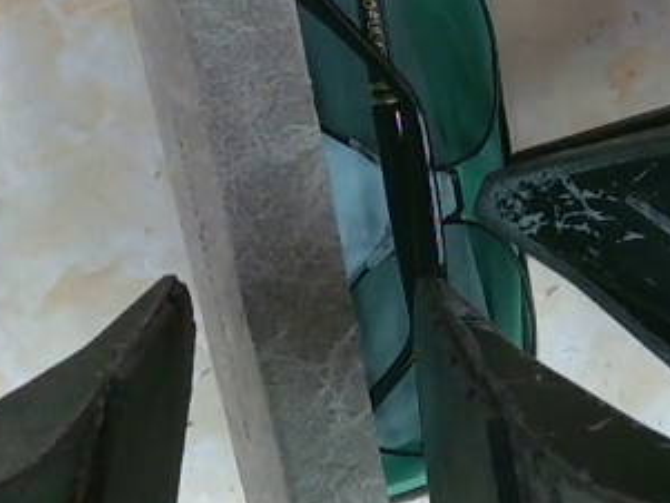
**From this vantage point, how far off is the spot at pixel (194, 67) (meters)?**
The spot at pixel (194, 67) sits about 0.125 meters away.

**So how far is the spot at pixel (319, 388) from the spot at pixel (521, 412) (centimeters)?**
That's roughly 5.5 centimeters.

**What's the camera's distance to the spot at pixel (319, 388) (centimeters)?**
Maybe 14.1 centimeters.

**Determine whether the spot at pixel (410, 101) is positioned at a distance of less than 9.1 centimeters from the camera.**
no

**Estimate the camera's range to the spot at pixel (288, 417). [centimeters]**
I'd say 14.1 centimeters.

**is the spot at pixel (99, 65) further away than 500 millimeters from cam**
no

